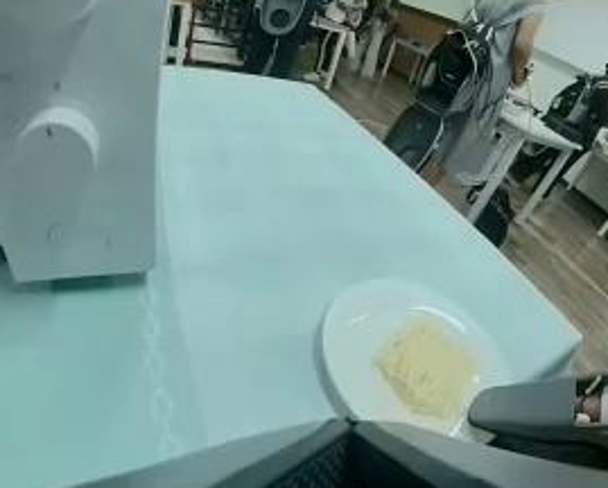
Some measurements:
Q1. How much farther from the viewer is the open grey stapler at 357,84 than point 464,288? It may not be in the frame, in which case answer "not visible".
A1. not visible

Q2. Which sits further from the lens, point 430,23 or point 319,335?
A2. point 430,23

